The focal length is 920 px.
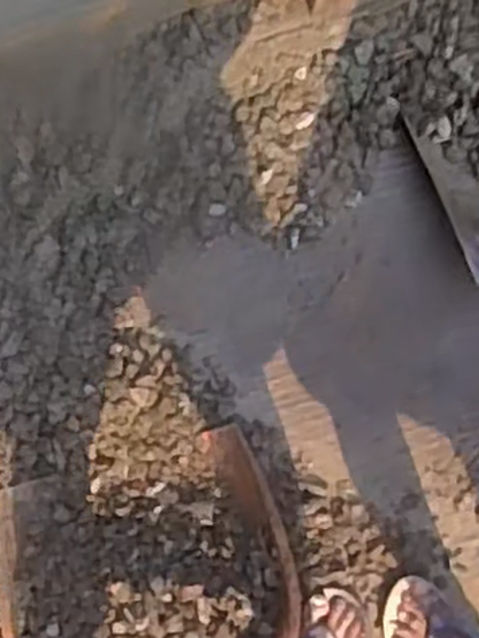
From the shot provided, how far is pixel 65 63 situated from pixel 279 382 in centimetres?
51.7

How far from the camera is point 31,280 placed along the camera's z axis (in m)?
1.20

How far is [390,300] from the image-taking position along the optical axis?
1.37 m

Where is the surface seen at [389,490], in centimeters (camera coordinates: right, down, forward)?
(22.4, 25.6, 135.2)

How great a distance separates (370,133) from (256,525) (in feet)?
1.91

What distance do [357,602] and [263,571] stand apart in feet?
0.61

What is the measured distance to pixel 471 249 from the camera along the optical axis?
136.5 cm

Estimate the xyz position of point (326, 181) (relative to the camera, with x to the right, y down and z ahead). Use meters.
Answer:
(0.125, -0.197, 1.361)

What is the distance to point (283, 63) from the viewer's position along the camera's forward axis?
4.259ft

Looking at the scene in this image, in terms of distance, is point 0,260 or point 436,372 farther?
point 436,372

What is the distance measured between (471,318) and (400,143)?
0.27 metres

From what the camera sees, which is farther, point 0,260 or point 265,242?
point 265,242

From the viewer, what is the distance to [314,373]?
135.1 cm

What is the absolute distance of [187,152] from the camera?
1284 millimetres

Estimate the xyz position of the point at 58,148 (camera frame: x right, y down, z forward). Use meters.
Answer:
(-0.234, -0.217, 1.208)

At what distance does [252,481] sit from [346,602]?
233mm

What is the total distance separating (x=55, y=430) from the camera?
1.23 m

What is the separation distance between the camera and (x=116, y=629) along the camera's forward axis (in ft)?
3.80

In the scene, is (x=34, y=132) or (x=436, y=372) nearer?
(x=34, y=132)

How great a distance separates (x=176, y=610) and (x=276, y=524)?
0.18m

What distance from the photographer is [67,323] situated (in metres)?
1.23
